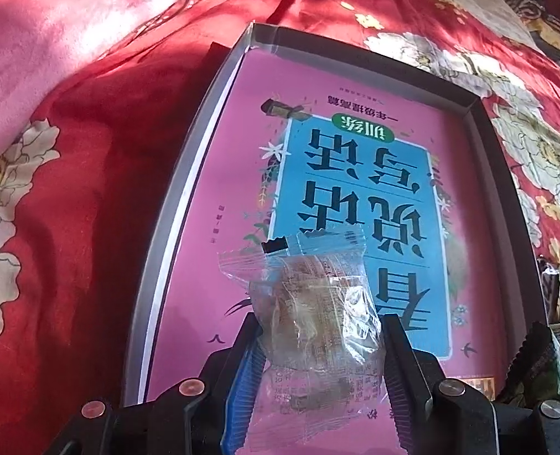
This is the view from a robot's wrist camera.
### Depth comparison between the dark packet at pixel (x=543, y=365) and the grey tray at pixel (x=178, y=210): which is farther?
the grey tray

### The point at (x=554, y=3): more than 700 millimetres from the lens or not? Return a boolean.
true

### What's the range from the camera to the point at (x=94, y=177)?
196 millimetres

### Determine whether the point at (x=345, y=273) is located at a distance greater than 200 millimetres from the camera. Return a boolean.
false

